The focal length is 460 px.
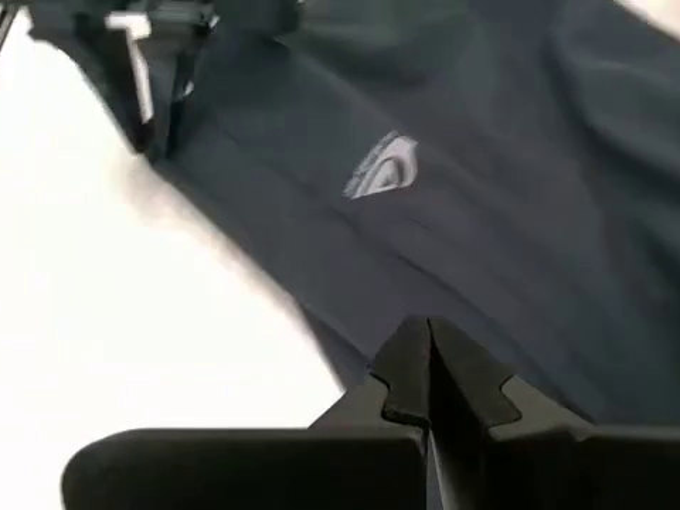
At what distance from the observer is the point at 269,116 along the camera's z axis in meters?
0.30

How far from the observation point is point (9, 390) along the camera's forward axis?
0.801ft

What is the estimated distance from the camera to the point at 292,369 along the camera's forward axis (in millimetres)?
221

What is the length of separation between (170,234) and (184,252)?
0.71 inches

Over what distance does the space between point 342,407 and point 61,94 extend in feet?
1.32

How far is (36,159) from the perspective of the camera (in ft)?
1.10

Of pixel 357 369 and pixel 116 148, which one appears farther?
pixel 116 148

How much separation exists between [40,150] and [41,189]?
0.129ft

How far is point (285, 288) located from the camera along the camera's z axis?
24.5cm

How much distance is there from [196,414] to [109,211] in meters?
0.15

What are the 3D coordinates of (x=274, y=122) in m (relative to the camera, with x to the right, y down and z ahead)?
(-0.041, -0.084, 0.297)

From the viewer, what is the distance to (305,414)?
0.21 m

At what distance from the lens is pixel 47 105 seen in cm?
36.6

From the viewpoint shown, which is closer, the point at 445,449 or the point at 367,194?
the point at 445,449

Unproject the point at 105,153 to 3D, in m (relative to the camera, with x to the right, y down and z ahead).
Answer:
(-0.160, -0.069, 0.327)

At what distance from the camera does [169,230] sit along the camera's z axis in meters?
0.28
